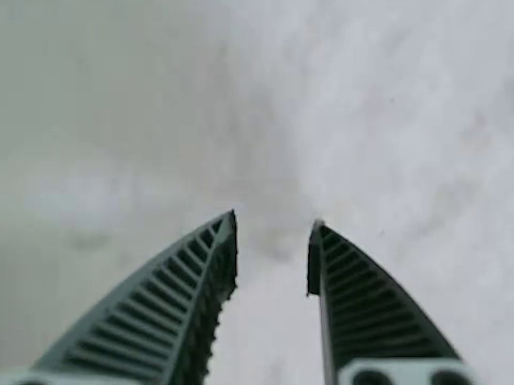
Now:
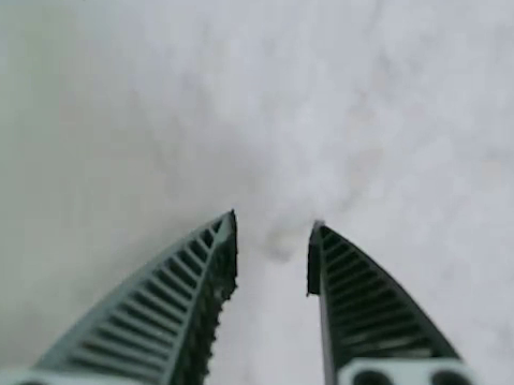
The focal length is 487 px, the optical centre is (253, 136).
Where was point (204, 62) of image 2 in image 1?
[320, 40]
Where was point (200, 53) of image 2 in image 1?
[319, 27]
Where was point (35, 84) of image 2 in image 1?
[111, 12]
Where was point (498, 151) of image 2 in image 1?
out of view
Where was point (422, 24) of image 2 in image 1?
out of view
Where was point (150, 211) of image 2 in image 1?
[216, 191]
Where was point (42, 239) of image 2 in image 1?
[87, 193]
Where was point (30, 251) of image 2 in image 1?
[71, 202]
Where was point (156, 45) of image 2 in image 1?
[269, 4]
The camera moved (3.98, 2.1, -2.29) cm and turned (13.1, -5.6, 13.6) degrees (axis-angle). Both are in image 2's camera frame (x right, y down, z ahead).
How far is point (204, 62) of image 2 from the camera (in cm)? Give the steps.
Same point in image 1: (320, 40)
Lens distortion: small
Without the rotation = (320, 40) rotated by (-13.1, 5.6, -13.6) degrees = (356, 132)
Shift in x = 356 - 204 = 152 px
Pixels from centre = 356 - 253 = 103 px
Depth = (focal length * move right - pixels from centre * move ahead) / shift = (487 * 3.98 - 103 * (-2.29)) / 152 = (1938.26 - (-235.87)) / 152 = 2174.13 / 152 = 14.3 cm
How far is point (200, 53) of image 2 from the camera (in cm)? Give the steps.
Same point in image 1: (319, 27)
Lens distortion: small
Without the rotation = (319, 27) rotated by (-13.1, 5.6, -13.6) degrees = (351, 121)
Shift in x = 351 - 200 = 151 px
Pixels from centre = 351 - 253 = 98 px
Depth = (focal length * move right - pixels from centre * move ahead) / shift = (487 * 3.98 - 98 * (-2.29)) / 151 = (1938.26 - (-224.42)) / 151 = 2162.68 / 151 = 14.3 cm
